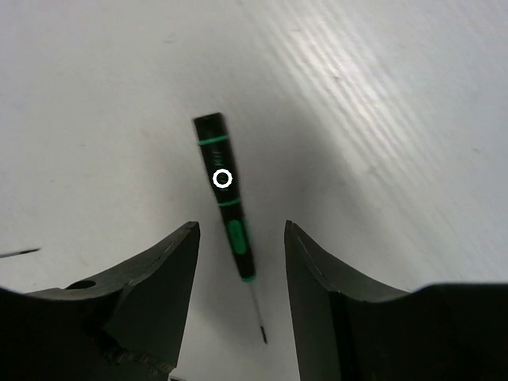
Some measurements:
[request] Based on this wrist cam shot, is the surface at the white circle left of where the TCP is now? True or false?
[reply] True
